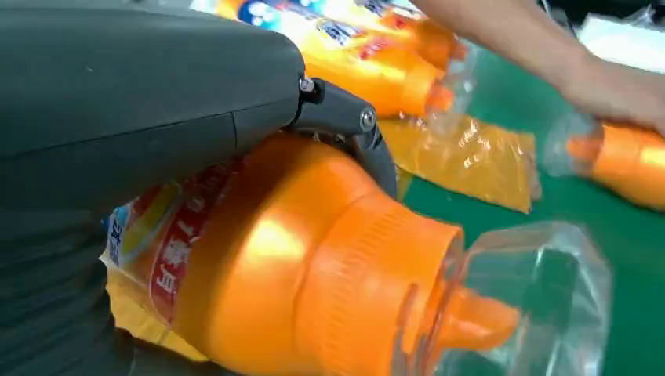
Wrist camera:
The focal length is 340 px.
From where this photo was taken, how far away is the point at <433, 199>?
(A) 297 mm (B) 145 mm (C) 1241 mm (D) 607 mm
A
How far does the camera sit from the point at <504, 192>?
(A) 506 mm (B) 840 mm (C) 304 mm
C
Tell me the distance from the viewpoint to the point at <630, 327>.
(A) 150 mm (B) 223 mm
B
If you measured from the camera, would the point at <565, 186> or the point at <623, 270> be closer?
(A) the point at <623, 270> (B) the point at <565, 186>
A
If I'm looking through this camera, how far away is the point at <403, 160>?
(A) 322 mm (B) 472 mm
A
